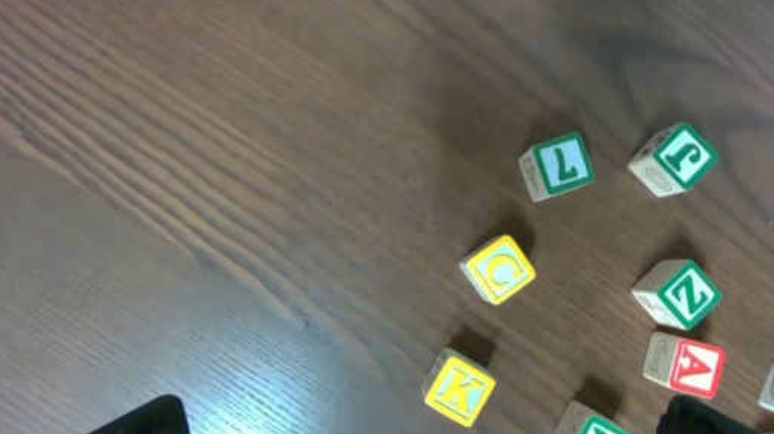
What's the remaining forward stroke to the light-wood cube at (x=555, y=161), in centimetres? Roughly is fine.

20

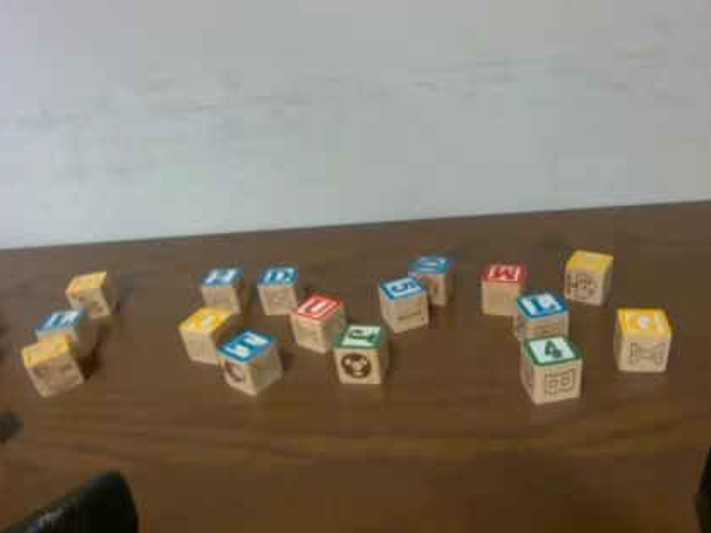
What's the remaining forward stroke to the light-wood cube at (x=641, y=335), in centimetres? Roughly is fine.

25

